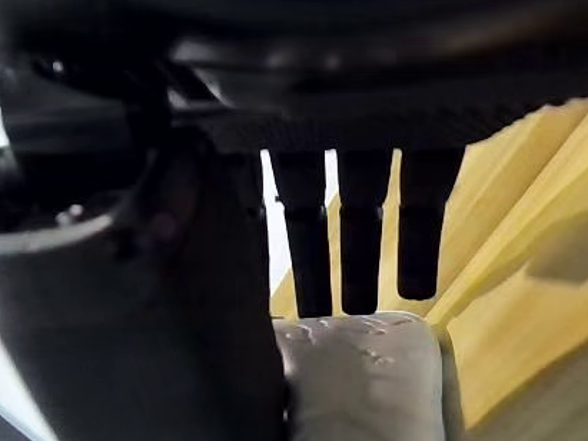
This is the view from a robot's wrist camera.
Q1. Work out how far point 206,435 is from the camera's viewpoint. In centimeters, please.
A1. 6.3

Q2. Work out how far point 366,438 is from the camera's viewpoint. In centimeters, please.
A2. 9.0

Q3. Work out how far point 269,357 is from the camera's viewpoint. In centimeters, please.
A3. 7.3

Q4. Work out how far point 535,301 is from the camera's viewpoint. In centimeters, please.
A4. 11.3

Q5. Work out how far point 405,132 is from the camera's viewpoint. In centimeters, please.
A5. 6.8

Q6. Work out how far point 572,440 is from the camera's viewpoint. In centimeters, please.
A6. 7.3

